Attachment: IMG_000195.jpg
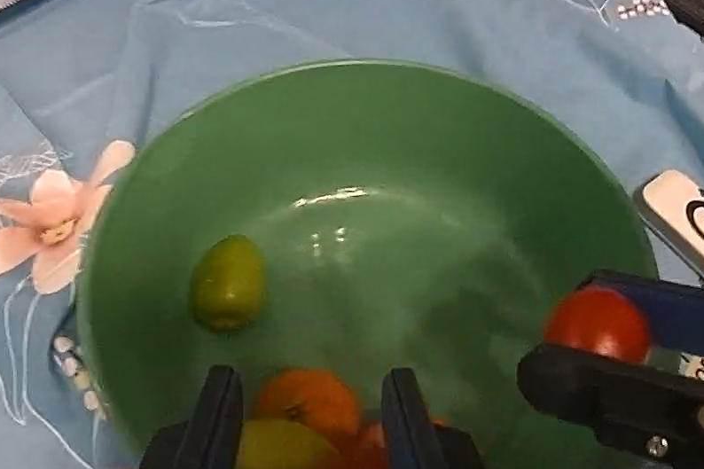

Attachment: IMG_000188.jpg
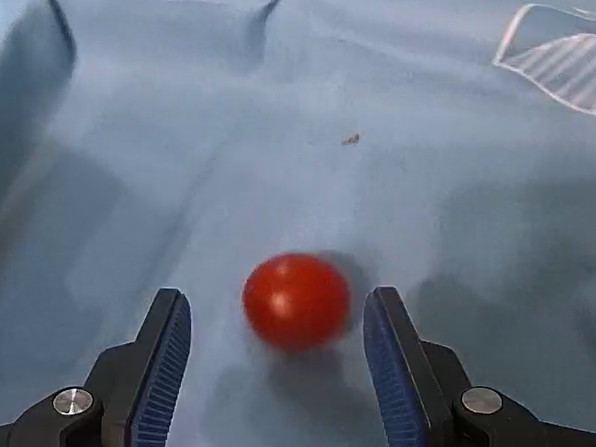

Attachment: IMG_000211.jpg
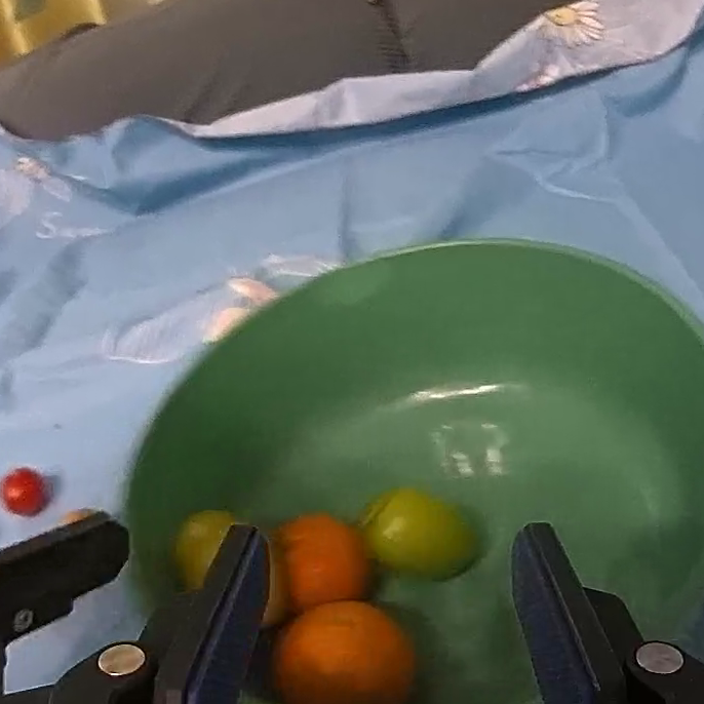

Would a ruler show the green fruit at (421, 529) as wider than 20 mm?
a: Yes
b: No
a
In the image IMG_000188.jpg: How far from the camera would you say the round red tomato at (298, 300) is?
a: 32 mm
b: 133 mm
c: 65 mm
b
